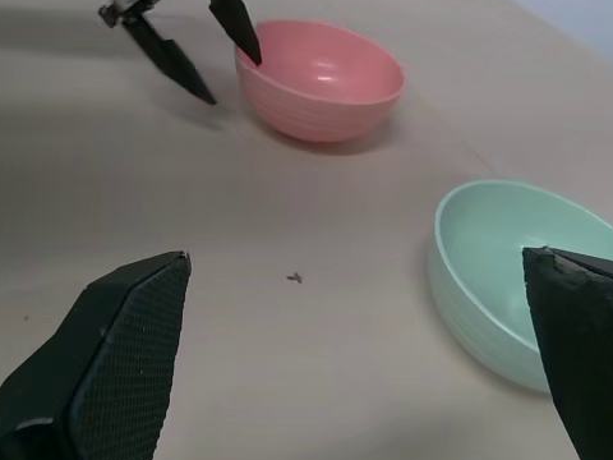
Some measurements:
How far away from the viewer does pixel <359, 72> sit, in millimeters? Maybe 422 mm.
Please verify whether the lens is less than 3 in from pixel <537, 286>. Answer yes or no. No.
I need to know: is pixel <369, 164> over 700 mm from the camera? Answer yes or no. No.
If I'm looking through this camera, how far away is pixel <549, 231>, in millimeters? That's 300 mm.
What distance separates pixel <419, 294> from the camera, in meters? That's 0.278 m.
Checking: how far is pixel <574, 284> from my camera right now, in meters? About 0.081 m.
